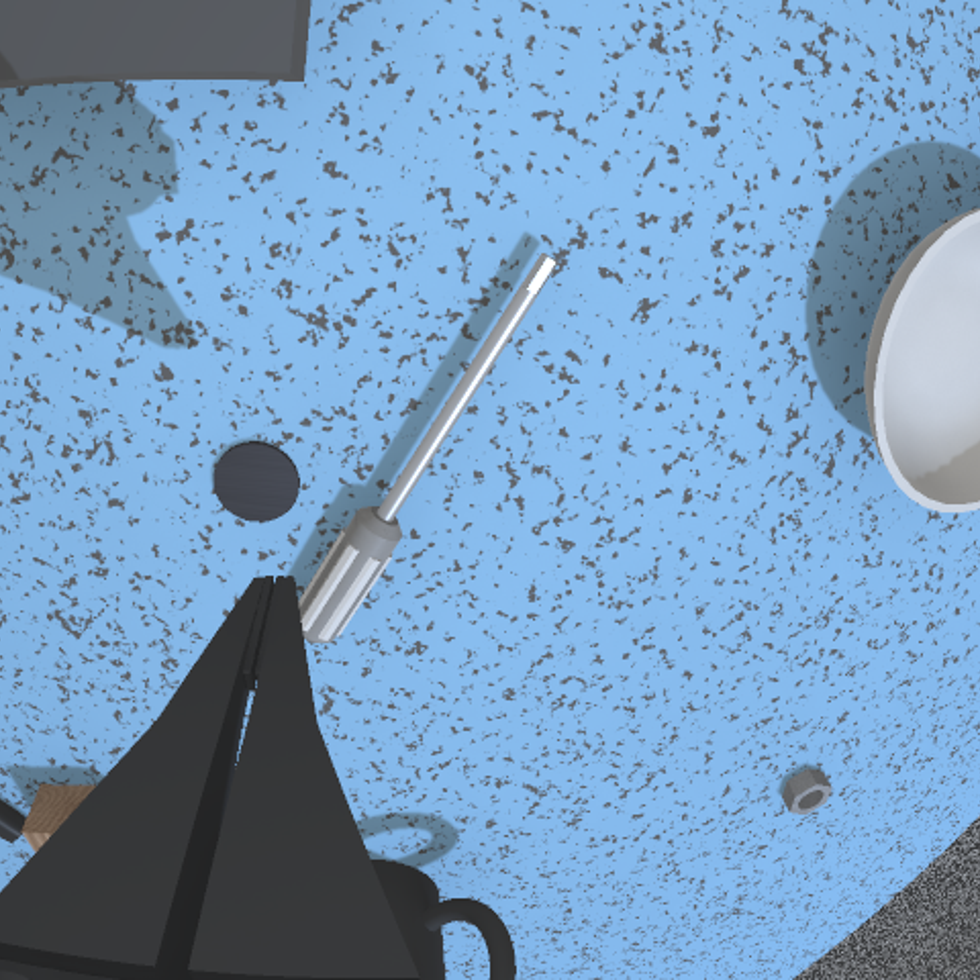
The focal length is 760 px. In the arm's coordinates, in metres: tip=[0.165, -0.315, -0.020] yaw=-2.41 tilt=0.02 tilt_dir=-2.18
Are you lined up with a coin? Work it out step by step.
Coin: at (256, 480)
Where the gripper would land: (304, 445)
Error right in the image ≈ -0.015 m
Error up in the image ≈ -0.009 m
Image right, in the arm's axes = (cos(yaw), sin(yaw)) = (cos(-2.41), sin(-2.41)) = (-0.744, -0.668)
Image up, in the arm's axes = (-sin(yaw), cos(yaw)) = (0.668, -0.744)
Move = error right × image right + error up × image up = -0.015 × (-0.744, -0.668) + (-0.009) × (0.668, -0.744) = (0.005, 0.017) m
New position = tip + move = (0.165, -0.315) + (0.005, 0.017) = (0.170, -0.298) m
Distance to move = √(0.005² + 0.017²) = 0.018 m
Lined up (within 0.02 m)? 0.018 < 0.02, so yes
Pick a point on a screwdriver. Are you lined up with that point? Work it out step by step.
Screwdriver: at (378, 523)
Where the gripper would land: (304, 445)
Error right in the image ≈ 0.020 m
Error up in the image ≈ -0.018 m
Image right, in the arm's axes = (cos(yaw), sin(yaw)) = (cos(-2.41), sin(-2.41)) = (-0.744, -0.668)
Image up, in the arm's axes = (-sin(yaw), cos(yaw)) = (0.668, -0.744)
Move = error right × image right + error up × image up = 0.020 × (-0.744, -0.668) + (-0.018) × (0.668, -0.744) = (-0.027, 0.000) m
New position = tip + move = (0.165, -0.315) + (-0.027, 0.000) = (0.138, -0.315) m
Distance to move = √((-0.027)² + 0.000²) = 0.027 m
Lined up (within 0.02 m)? 0.027 ≥ 0.02, so no
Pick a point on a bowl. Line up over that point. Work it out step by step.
Bowl: at (978, 356)
Where the gripper would land: (304, 445)
Error right in the image ≈ 0.219 m
Error up in the image ≈ 0.031 m
Image right, in the arm's axes = (cos(yaw), sin(yaw)) = (cos(-2.41), sin(-2.41)) = (-0.744, -0.668)
Image up, in the arm's axes = (-sin(yaw), cos(yaw)) = (0.668, -0.744)
Move = error right × image right + error up × image up = 0.219 × (-0.744, -0.668) + 0.031 × (0.668, -0.744) = (-0.142, -0.169) m
New position = tip + move = (0.165, -0.315) + (-0.142, -0.169) = (0.023, -0.484) m
Distance to move = √((-0.142)² + (-0.169)²) = 0.221 m
Lined up before moving (within 0.02 m)? 0.221 ≥ 0.02, so no
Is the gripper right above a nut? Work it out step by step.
Nut: at (807, 791)
Where the gripper would land: (304, 445)
Error right in the image ≈ 0.201 m
Error up in the image ≈ -0.162 m
Image right, in the arm's axes = (cos(yaw), sin(yaw)) = (cos(-2.41), sin(-2.41)) = (-0.744, -0.668)
Image up, in the arm's axes = (-sin(yaw), cos(yaw)) = (0.668, -0.744)
Move = error right × image right + error up × image up = 0.201 × (-0.744, -0.668) + (-0.162) × (0.668, -0.744) = (-0.258, -0.014) m
New position = tip + move = (0.165, -0.315) + (-0.258, -0.014) = (-0.093, -0.329) m
Distance to move = √((-0.258)² + (-0.014)²) = 0.258 m
Lined up (within 0.02 m)? 0.258 ≥ 0.02, so no
